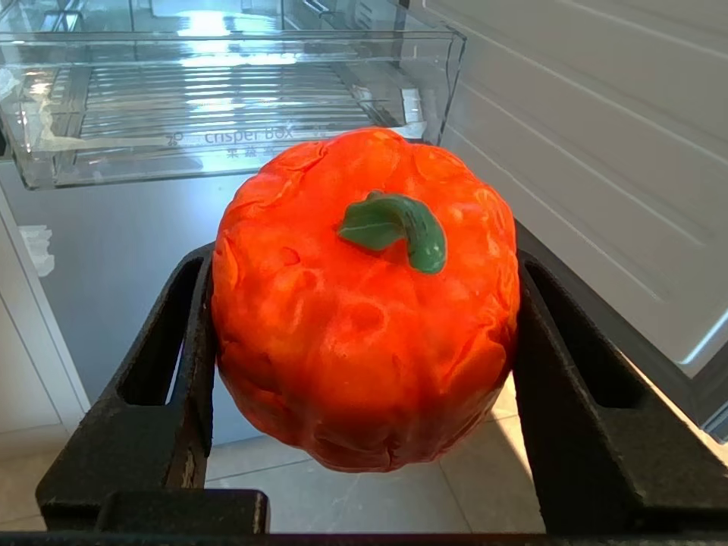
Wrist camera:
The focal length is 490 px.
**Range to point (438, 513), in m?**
Approximately 1.112 meters.

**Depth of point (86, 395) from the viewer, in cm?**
Approximately 99.6 centimeters.

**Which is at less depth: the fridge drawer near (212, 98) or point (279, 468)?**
The fridge drawer near (212, 98).

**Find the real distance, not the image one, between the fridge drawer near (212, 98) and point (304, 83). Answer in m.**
Approximately 0.108 meters.

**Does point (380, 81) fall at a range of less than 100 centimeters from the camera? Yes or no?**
Yes.

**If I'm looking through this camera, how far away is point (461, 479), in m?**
Approximately 1.179 meters.

